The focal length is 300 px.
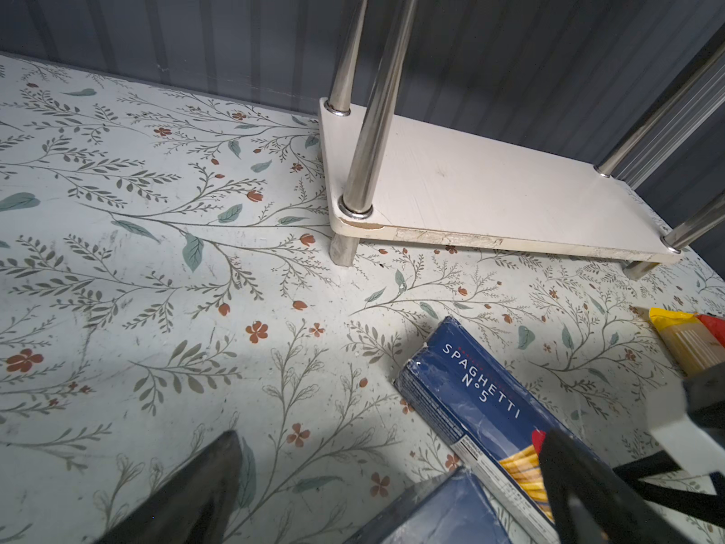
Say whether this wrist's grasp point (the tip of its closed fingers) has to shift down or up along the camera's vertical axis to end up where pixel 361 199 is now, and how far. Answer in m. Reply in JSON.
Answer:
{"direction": "up", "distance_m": 0.106}

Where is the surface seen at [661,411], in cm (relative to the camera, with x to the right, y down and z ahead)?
(15.2, 6.6, 14.0)

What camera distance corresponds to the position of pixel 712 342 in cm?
34.2

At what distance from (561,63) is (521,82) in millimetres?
70

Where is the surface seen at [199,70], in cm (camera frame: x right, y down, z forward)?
(-22.1, -25.9, 44.4)

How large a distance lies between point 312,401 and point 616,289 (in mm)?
447

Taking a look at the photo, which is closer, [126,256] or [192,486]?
[192,486]

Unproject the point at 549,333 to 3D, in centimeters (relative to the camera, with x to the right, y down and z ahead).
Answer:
(21.0, 6.4, 32.2)

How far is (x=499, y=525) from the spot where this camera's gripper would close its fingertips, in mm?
93

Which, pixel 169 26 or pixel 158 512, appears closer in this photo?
pixel 158 512

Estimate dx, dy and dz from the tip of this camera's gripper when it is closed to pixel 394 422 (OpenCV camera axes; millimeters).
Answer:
(17, 55, 136)

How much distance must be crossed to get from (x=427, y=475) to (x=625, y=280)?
17.02 inches

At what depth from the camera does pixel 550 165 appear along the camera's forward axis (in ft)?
1.441

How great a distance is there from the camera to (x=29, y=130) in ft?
1.024

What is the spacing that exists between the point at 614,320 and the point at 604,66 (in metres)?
0.449

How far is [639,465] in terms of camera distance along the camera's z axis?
8.32 inches

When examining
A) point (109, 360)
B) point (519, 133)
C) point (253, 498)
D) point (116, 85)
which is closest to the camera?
point (253, 498)

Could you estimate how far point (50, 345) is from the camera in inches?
8.31

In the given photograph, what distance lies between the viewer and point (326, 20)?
0.421 meters

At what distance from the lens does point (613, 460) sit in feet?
0.821

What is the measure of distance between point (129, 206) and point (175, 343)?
0.452 ft

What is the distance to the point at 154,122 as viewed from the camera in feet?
1.191

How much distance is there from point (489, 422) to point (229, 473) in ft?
0.577

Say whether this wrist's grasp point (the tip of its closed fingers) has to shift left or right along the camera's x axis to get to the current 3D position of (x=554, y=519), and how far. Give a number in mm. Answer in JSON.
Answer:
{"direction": "right", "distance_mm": 47}

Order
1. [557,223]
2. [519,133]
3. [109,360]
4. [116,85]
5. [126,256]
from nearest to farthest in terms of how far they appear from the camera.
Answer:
[109,360], [126,256], [557,223], [116,85], [519,133]

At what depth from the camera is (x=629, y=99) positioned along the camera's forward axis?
0.570m

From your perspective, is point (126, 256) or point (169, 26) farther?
point (169, 26)
